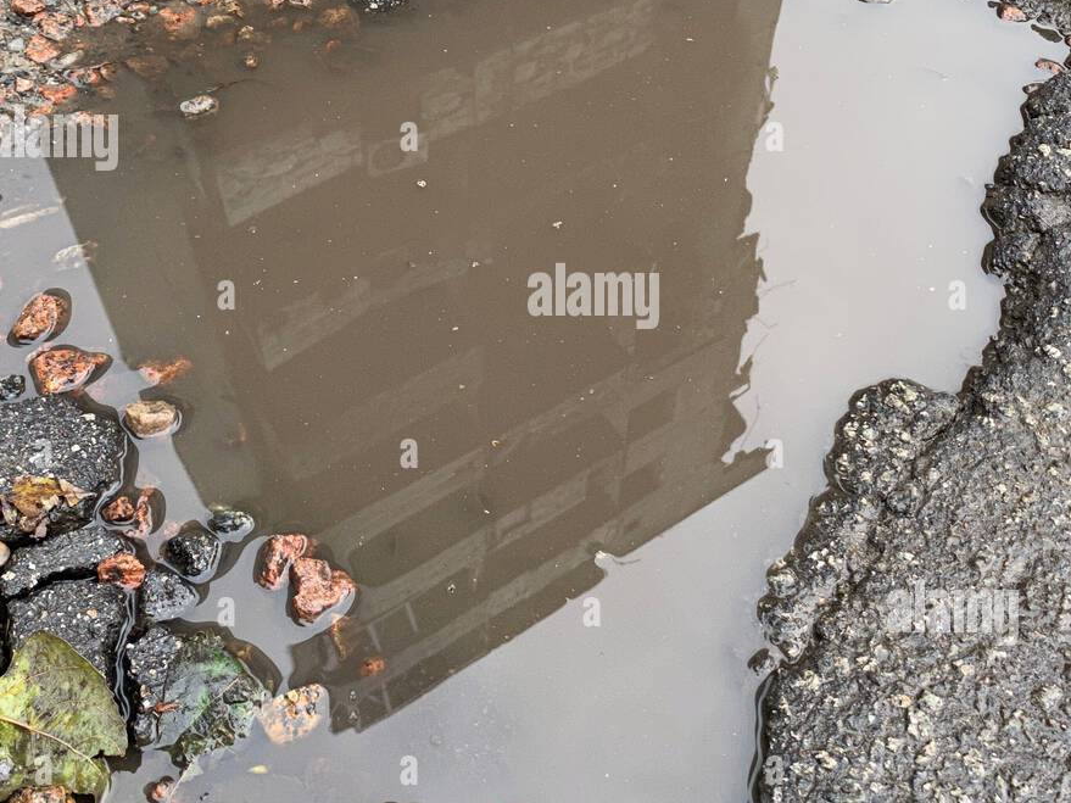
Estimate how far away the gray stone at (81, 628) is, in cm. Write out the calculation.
Edge pixels: (7, 629), (125, 629)
True size ≈ 4.8 cm
Apparent size = 125 - 7 = 118 px
Focal length ≈ 1530 px
Distance from the camera = focal length · true size / apparent size = 1530 · 4.8 / 118 = 62.2 cm
